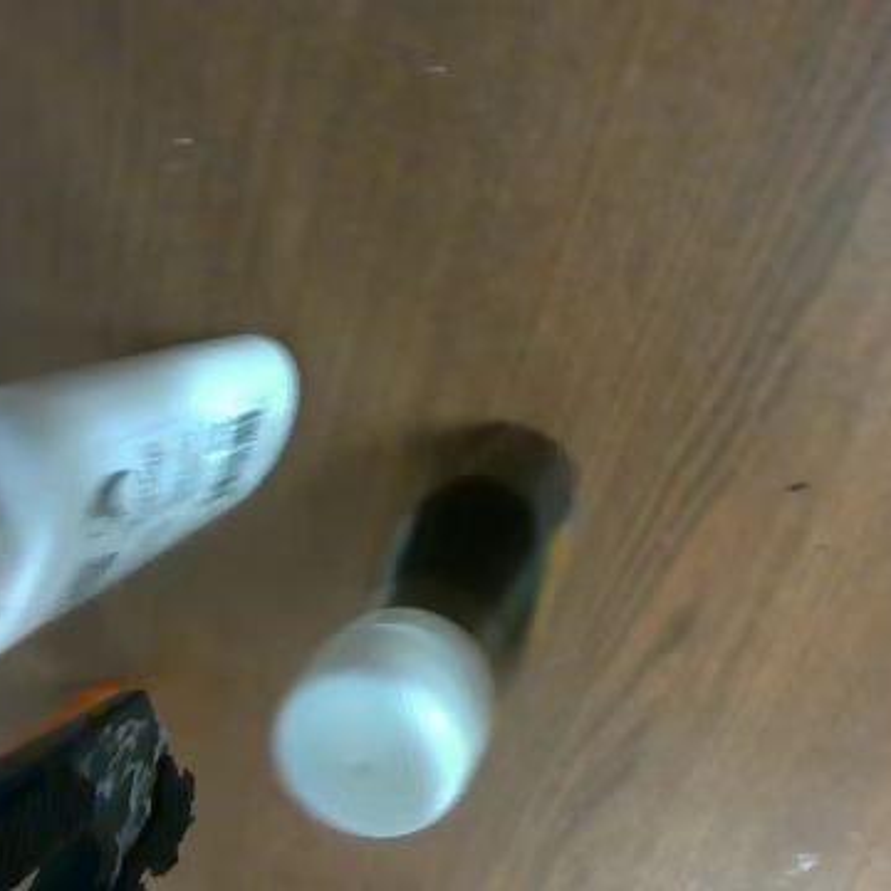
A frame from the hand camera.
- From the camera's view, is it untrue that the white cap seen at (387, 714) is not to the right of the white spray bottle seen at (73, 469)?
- yes
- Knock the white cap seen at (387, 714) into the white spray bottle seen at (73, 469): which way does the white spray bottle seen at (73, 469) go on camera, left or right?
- left
